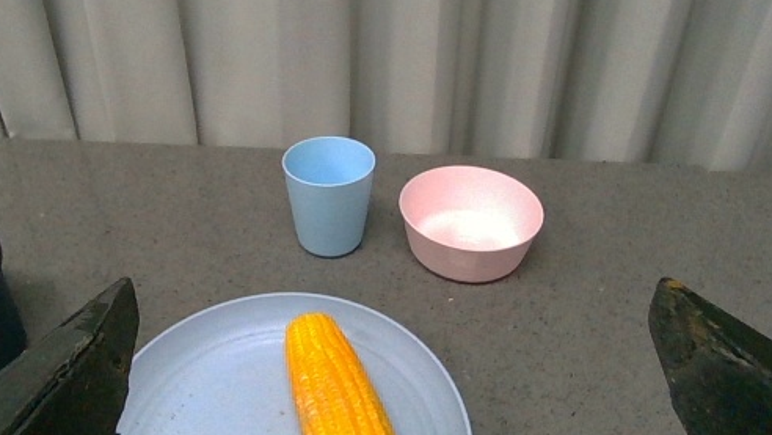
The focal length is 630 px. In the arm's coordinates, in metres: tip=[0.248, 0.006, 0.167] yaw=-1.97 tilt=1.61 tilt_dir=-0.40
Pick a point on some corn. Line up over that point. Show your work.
Corn: pixel (349, 420)
Going straight down, the gripper lands: below the image
Offset right in the image ≈ -0.004 m
Offset up in the image ≈ 0.159 m
Image right, in the arm's axes = (cos(yaw), sin(yaw)) = (cos(-1.97), sin(-1.97)) = (-0.389, -0.921)
Image up, in the arm's axes = (-sin(yaw), cos(yaw)) = (0.921, -0.389)
Move = offset right × image right + offset up × image up = -0.004 × (-0.389, -0.921) + 0.159 × (0.921, -0.389) = (0.148, -0.058) m
New position = tip + move = (0.248, 0.006) + (0.148, -0.058) = (0.396, -0.052) m
Length of the move = √(0.148² + (-0.058)²) = 0.159 m
Lined up before moving (within 0.02 m)? 0.159 ≥ 0.02, so no
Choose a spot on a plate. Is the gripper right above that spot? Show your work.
Plate: pixel (206, 431)
Going straight down, the gripper lands: below the image
Offset right in the image ≈ -0.095 m
Offset up in the image ≈ 0.188 m
Image right, in the arm's axes = (cos(yaw), sin(yaw)) = (cos(-1.97), sin(-1.97)) = (-0.389, -0.921)
Image up, in the arm's axes = (-sin(yaw), cos(yaw)) = (0.921, -0.389)
Move = offset right × image right + offset up × image up = -0.095 × (-0.389, -0.921) + 0.188 × (0.921, -0.389) = (0.210, 0.014) m
New position = tip + move = (0.248, 0.006) + (0.210, 0.014) = (0.458, 0.020) m
Length of the move = √(0.210² + 0.014²) = 0.210 m
Lined up (within 0.02 m)? 0.210 ≥ 0.02, so no
